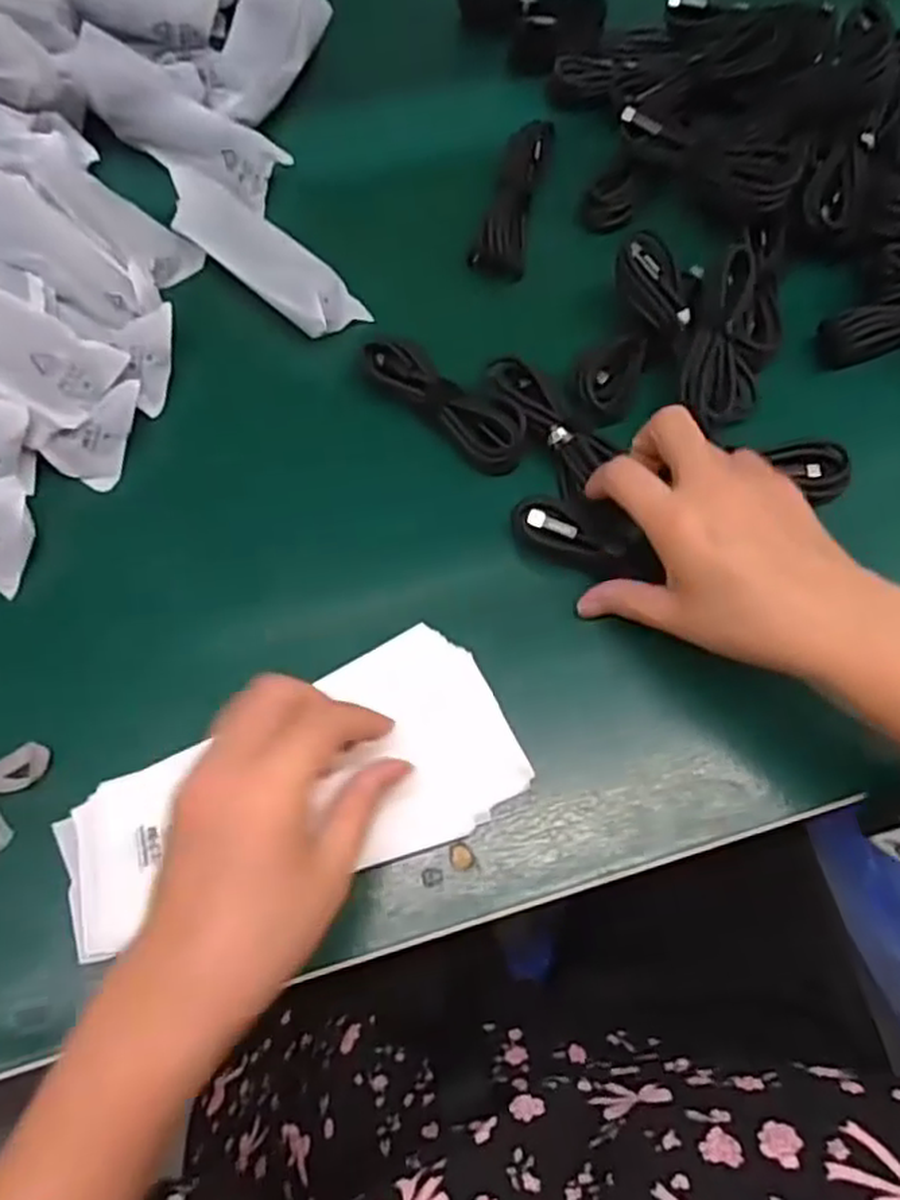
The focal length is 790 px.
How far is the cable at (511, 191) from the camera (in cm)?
49.4
